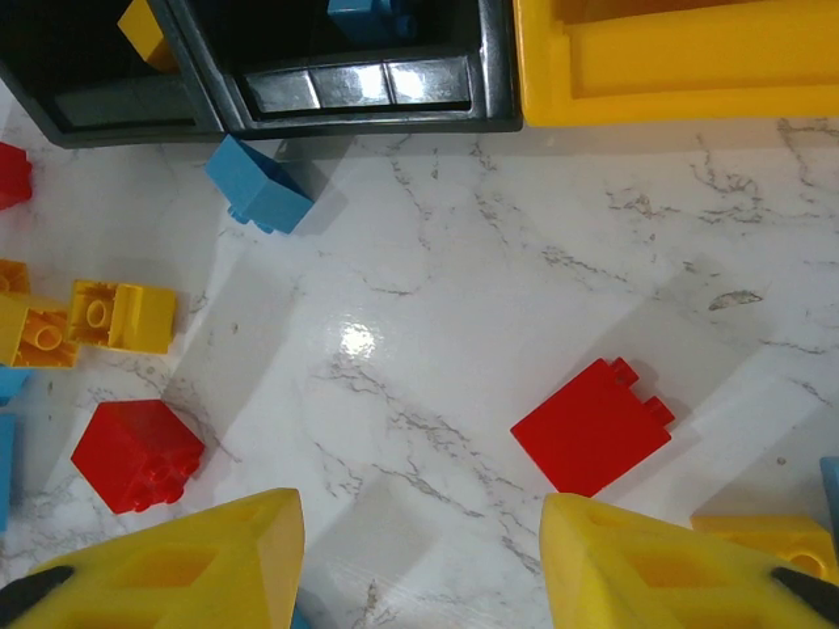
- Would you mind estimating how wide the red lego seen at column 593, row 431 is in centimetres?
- 3.7 cm
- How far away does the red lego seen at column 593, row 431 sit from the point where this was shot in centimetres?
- 16.1 cm
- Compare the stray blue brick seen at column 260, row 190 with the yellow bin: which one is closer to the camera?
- the yellow bin
